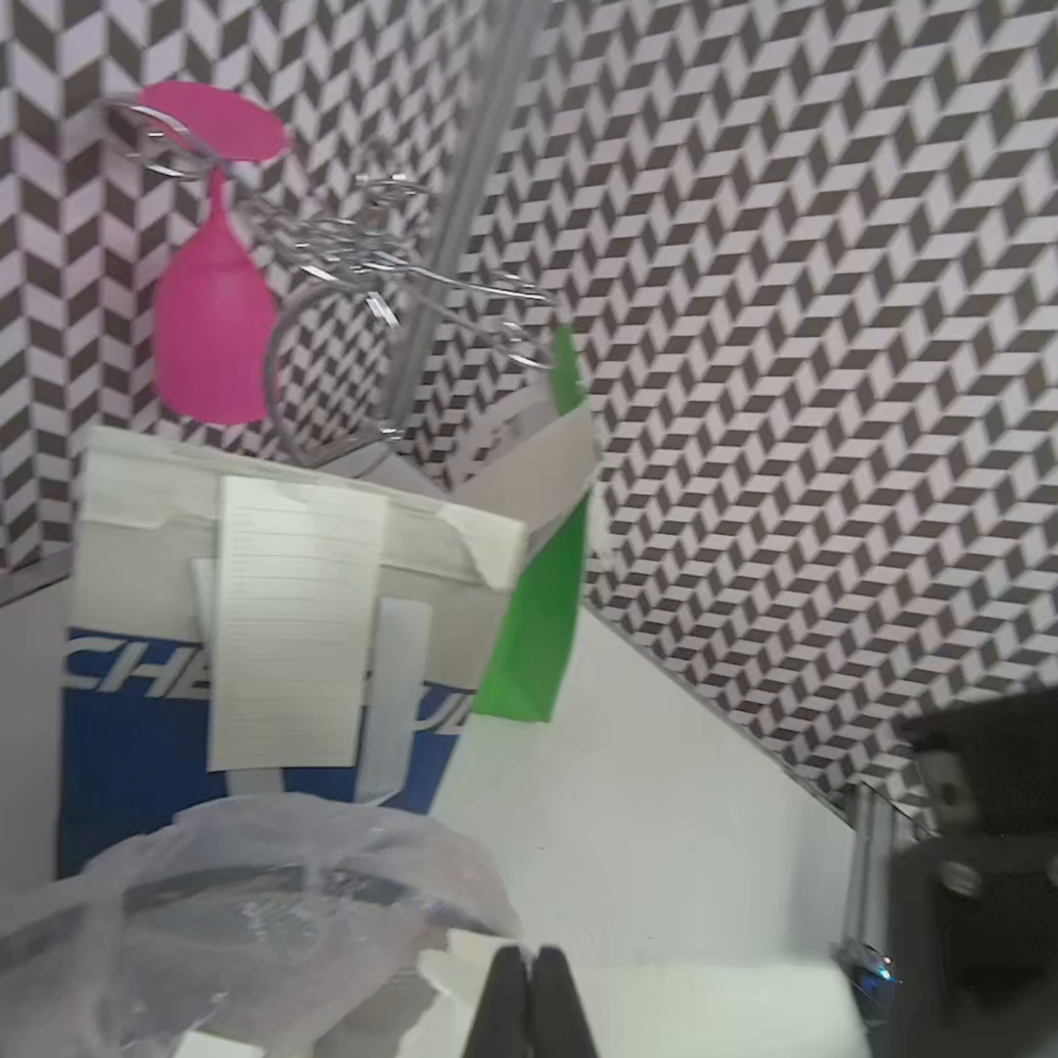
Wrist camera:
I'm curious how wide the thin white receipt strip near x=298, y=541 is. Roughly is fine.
7 cm, roughly.
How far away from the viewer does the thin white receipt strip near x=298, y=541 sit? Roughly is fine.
29 cm.
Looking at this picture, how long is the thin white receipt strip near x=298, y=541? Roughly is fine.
13 cm.
